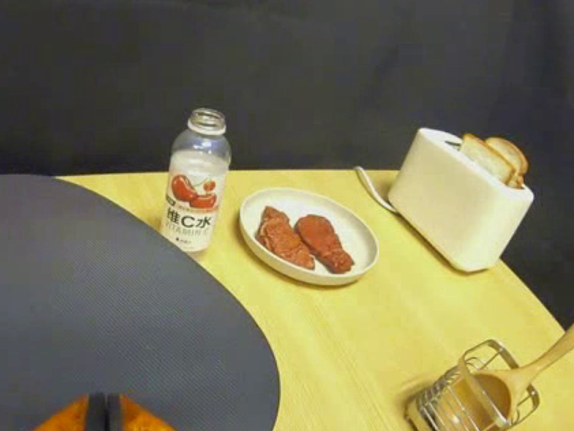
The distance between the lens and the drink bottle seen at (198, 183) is 44.2 cm.
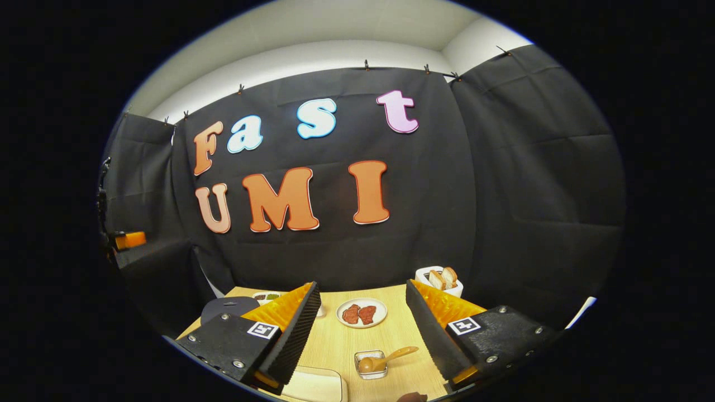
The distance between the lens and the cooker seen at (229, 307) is 35.6 cm.
